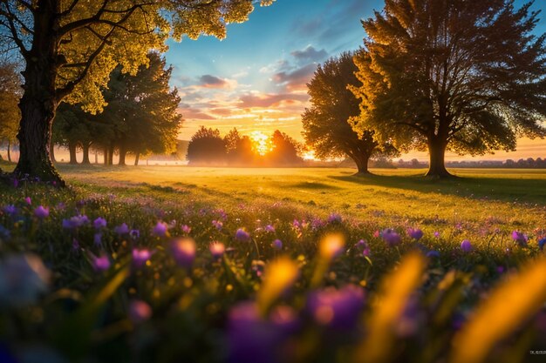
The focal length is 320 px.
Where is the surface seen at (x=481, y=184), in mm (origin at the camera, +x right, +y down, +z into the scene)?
(17258, 216, 26531)

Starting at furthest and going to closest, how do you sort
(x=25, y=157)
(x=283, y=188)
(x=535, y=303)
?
(x=283, y=188), (x=25, y=157), (x=535, y=303)

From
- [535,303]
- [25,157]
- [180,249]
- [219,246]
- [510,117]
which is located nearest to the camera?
[535,303]

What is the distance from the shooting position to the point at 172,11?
14625mm

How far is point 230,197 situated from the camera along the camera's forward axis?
15930 millimetres

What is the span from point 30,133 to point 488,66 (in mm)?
33123

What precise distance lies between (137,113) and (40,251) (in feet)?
177

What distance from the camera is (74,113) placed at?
48.0 m

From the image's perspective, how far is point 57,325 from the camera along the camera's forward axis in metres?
1.05

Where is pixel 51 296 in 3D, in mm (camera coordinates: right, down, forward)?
(-961, 498, 1390)

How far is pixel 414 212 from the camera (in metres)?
12.9

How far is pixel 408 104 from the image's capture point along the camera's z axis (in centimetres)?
2772

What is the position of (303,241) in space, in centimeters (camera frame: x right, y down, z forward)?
(36, 70, 375)

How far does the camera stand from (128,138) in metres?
54.4

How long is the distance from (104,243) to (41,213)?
58 cm

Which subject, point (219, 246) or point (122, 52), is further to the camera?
point (122, 52)

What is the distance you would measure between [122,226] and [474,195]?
21677mm

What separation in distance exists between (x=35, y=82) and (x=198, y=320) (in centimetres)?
1414

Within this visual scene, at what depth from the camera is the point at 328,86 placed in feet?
149

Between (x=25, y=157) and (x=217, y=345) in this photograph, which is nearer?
(x=217, y=345)

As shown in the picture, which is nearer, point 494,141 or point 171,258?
point 171,258

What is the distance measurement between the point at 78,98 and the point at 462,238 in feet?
59.6

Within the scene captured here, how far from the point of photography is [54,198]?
6.52 meters
